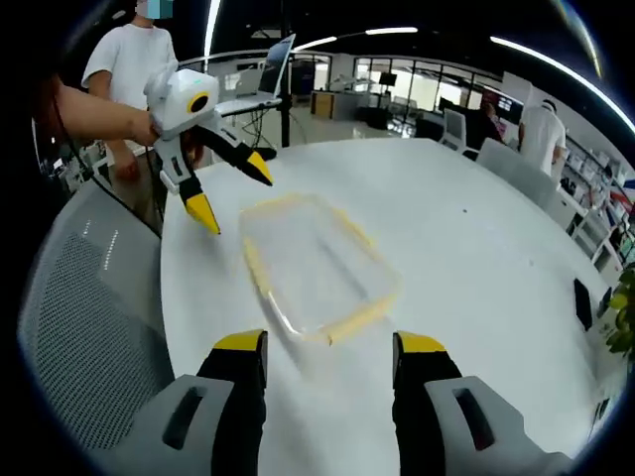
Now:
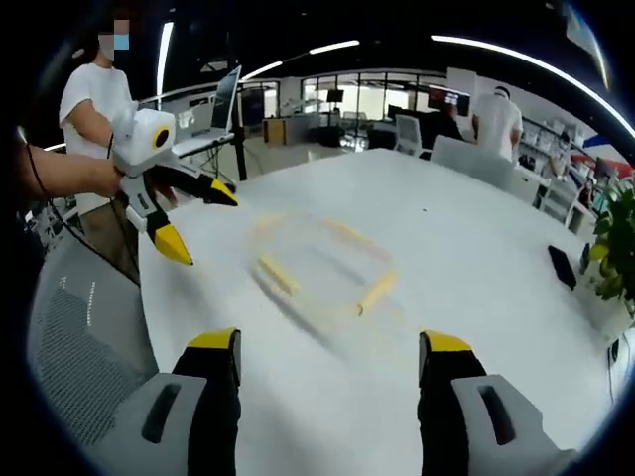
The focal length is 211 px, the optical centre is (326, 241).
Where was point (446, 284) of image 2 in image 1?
[470, 293]
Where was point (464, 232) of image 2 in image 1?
[497, 244]
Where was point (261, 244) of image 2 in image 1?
[292, 215]
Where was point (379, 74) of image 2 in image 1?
[434, 65]
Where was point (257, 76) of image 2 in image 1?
[310, 49]
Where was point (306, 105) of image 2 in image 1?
[357, 83]
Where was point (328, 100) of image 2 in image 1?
[380, 82]
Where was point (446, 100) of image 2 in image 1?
[500, 104]
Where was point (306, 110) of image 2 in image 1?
[356, 88]
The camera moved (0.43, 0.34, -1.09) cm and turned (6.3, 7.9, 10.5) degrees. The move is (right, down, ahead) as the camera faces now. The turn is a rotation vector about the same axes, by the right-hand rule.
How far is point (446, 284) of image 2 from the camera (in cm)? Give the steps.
Match in image 1: (470, 293)
Lens distortion: too large to triangulate
Estimated depth ≈ 28.3 cm
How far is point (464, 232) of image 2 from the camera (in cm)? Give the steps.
Match in image 1: (497, 244)
Lens distortion: too large to triangulate
Estimated depth ≈ 40.2 cm
